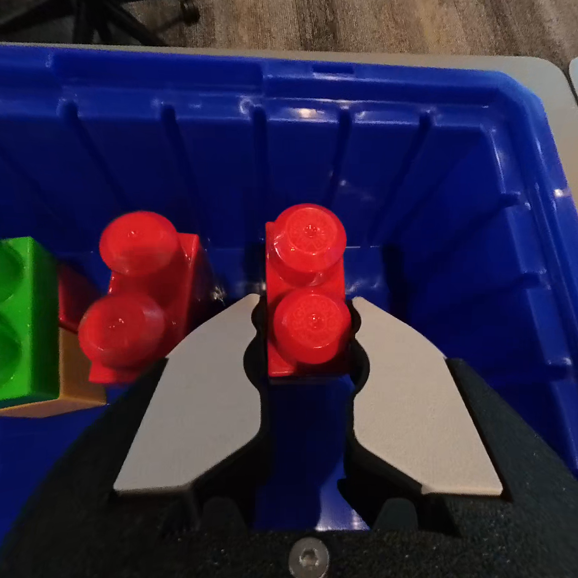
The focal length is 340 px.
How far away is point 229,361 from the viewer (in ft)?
0.299

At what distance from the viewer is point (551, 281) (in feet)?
0.366

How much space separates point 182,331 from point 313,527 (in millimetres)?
119

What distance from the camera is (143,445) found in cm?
6.8

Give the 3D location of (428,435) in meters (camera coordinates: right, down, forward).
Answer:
(0.029, 0.031, 0.067)

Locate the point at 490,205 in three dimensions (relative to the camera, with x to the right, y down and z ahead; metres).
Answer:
(0.079, -0.032, 0.133)

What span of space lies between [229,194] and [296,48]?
1.469 meters

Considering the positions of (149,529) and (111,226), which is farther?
(111,226)

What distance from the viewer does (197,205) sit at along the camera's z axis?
17.4 centimetres

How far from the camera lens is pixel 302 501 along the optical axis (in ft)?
0.531

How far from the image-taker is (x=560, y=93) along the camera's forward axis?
0.280 metres

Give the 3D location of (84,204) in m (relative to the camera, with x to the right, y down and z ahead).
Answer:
(-0.093, -0.037, 0.168)

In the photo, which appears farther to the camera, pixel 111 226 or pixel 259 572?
pixel 111 226

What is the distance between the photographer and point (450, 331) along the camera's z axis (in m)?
0.159

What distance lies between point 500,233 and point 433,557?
0.391ft

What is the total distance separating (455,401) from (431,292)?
0.364ft

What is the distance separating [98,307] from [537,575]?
0.409 ft

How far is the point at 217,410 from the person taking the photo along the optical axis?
2.98 inches

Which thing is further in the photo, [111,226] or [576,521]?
[111,226]

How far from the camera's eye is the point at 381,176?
0.161 m

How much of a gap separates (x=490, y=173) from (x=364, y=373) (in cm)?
10.1
